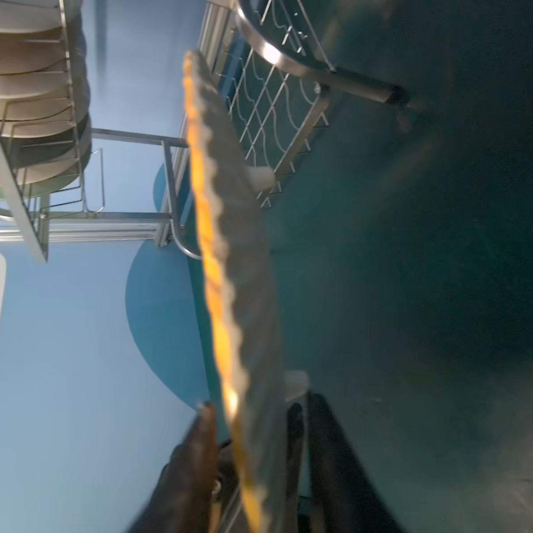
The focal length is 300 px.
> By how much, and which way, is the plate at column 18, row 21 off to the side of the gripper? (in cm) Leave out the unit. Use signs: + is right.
-16.0
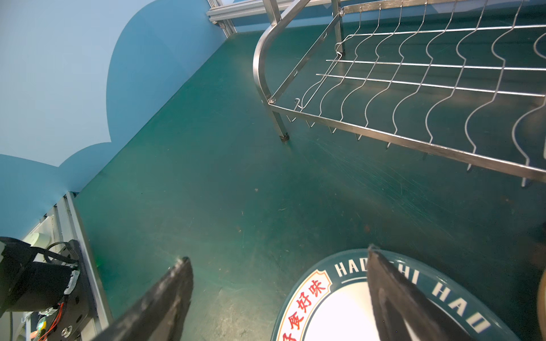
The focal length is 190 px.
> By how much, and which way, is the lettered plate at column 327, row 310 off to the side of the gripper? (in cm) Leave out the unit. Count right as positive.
5.5
